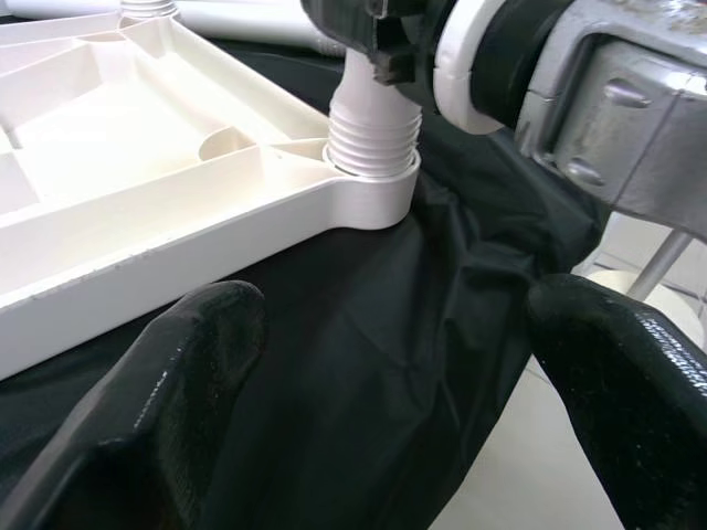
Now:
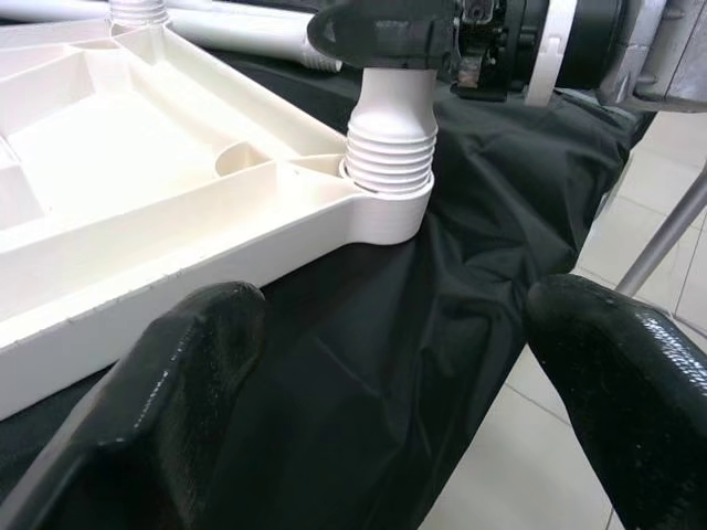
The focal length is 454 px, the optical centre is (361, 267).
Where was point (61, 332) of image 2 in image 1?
[25, 308]
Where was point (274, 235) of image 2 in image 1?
[248, 218]
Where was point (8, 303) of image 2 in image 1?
out of view
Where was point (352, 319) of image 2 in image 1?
[328, 304]
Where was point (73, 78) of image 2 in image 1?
[80, 70]
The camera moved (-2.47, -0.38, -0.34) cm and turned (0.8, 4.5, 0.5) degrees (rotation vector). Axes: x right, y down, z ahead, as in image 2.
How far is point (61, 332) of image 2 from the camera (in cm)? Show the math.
In image 1: (25, 308)
Lens distortion: small
Corrected for the turn = (25, 308) rotated by (-0.8, -4.5, -0.5) degrees = (-34, 321)
Shift in x = -34 - 61 = -95 px
Pixels from centre = -34 - 361 = -395 px
Depth = (focal length * move right - pixels from centre * move ahead) / shift = (454 * (-2.47) - (-395) * (-0.34)) / (-95) = (-1121.38 - 134.3) / (-95) = -1255.68 / (-95) = 13.2 cm
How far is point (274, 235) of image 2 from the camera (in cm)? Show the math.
In image 1: (248, 218)
Lens distortion: small
Corrected for the turn = (248, 218) rotated by (-0.8, -4.5, -0.5) degrees = (209, 225)
Shift in x = 209 - 274 = -65 px
Pixels from centre = 209 - 361 = -152 px
Depth = (focal length * move right - pixels from centre * move ahead) / shift = (454 * (-2.47) - (-152) * (-0.34)) / (-65) = (-1121.38 - 51.68) / (-65) = -1173.06 / (-65) = 18.0 cm
